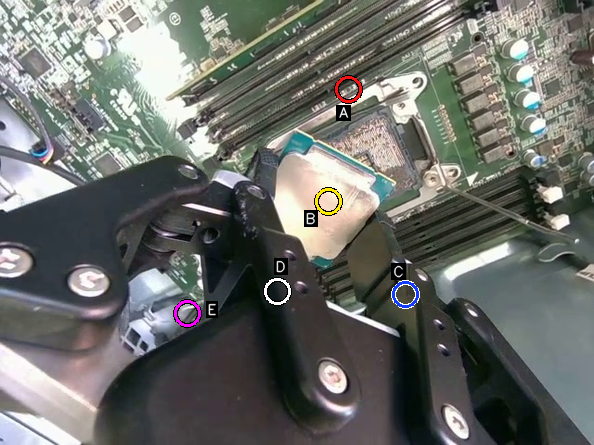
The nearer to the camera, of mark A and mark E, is mark A.
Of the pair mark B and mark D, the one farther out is mark B.
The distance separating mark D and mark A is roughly 5.5 inches.
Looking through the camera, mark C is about 4.2 inches away.
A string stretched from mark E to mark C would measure 8.7 inches.
